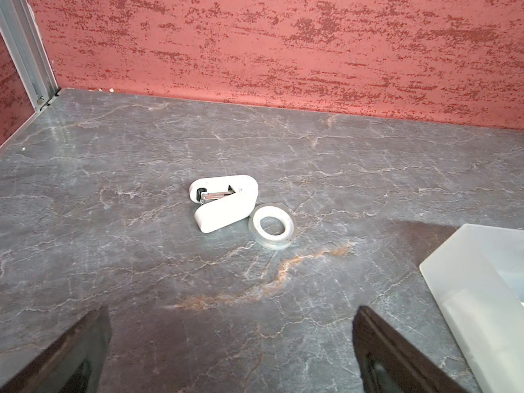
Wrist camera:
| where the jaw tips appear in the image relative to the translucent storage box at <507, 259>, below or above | Below. |
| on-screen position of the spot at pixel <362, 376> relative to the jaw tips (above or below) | Below. |
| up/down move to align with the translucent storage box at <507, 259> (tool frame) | Down by 7.1 centimetres. |
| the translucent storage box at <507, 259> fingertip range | 27.6 centimetres. |
